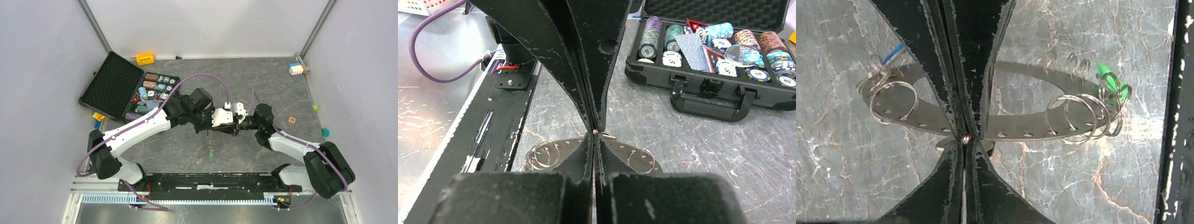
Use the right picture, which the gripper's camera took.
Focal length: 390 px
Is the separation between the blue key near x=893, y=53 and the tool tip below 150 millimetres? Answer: no
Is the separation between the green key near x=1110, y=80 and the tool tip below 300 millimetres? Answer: yes
